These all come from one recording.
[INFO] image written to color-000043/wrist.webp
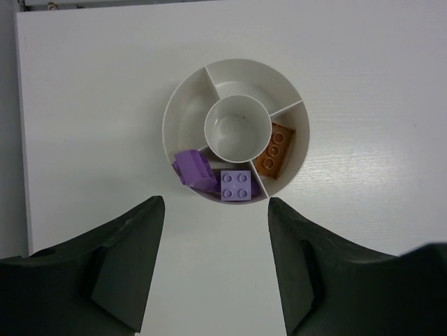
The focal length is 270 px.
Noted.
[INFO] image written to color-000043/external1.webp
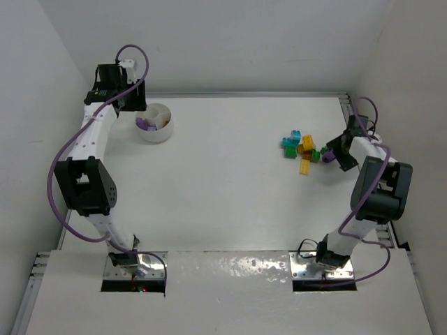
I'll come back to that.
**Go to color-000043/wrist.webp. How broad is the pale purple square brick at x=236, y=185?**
3.2 centimetres.

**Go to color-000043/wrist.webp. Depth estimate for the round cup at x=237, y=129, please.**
33.7 centimetres.

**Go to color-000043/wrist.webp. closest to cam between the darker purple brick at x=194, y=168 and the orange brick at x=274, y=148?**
The darker purple brick.

